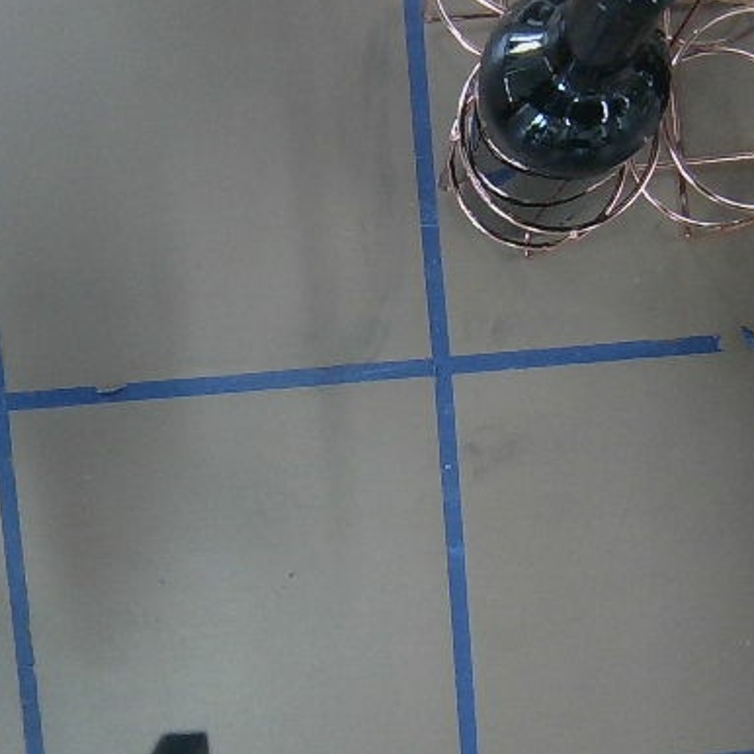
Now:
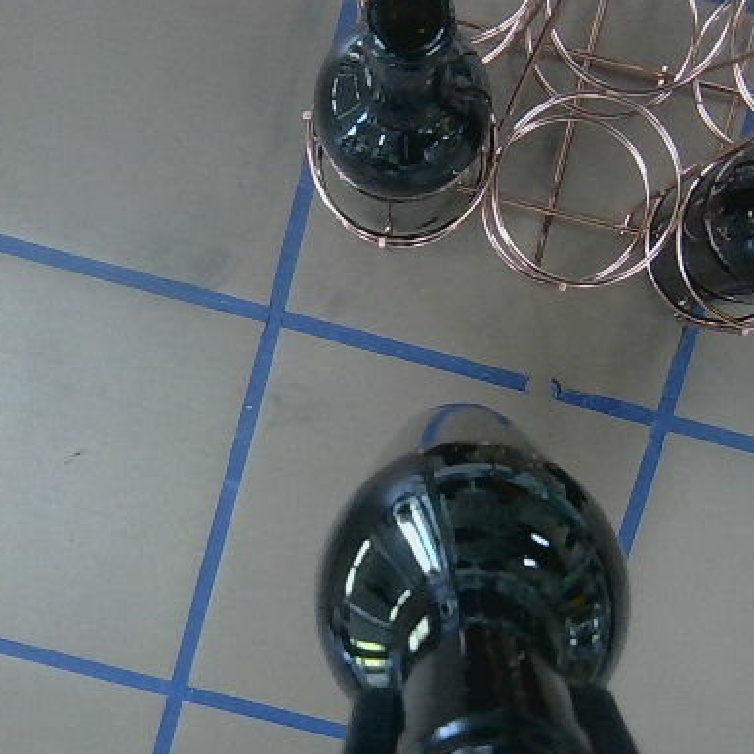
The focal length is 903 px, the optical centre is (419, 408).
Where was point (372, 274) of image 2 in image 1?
[524, 289]
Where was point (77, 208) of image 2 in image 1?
[212, 328]
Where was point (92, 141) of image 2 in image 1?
[206, 258]
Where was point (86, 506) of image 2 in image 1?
[317, 625]
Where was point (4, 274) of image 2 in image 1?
[161, 420]
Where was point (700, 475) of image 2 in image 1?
out of view
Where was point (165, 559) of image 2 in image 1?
[414, 652]
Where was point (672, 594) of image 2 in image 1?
out of view
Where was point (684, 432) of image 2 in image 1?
out of view
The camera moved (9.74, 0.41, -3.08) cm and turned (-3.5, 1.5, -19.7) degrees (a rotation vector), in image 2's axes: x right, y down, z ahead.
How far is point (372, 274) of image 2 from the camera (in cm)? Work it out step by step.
In image 1: (524, 289)
Lens distortion: small
Without the rotation = (524, 289) rotated by (3.5, -1.5, 19.7) degrees = (545, 273)
Disparity in x = 545 - 372 = 173 px
Pixels from centre = 545 - 419 = 126 px
Depth = (focal length × move right - pixels from centre × move ahead) / disparity = (903 × 9.74 - 126 × (-3.08)) / 173 = (8795.22 - (-388.08)) / 173 = 9183.3 / 173 = 53.1 cm
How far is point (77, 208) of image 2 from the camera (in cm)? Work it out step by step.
In image 1: (212, 328)
Lens distortion: small
Without the rotation = (212, 328) rotated by (3.5, -1.5, 19.7) degrees = (235, 202)
Disparity in x = 235 - 77 = 158 px
Pixels from centre = 235 - 419 = -184 px
Depth = (focal length × move right - pixels from centre × move ahead) / disparity = (903 × 9.74 - (-184) × (-3.08)) / 158 = (8795.22 - 566.72) / 158 = 8228.5 / 158 = 52.1 cm
